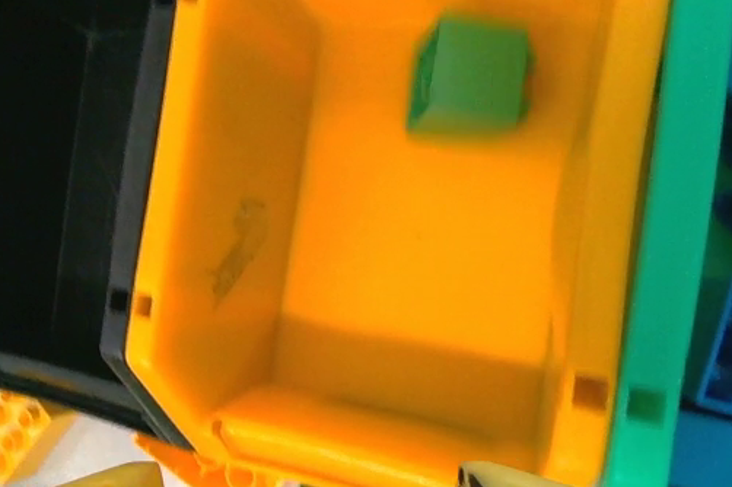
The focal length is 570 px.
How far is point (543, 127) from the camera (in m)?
0.192
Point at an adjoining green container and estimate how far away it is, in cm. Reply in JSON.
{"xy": [656, 290], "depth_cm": 11.3}
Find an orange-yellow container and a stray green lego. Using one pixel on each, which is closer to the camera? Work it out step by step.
Orange-yellow container: at (277, 216), depth ≈ 21.4 cm
Stray green lego: at (470, 73), depth ≈ 17.6 cm
Comparison: 17.6 < 21.4
Closer to the camera: stray green lego
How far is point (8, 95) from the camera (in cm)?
24.0
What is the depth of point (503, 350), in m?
0.195
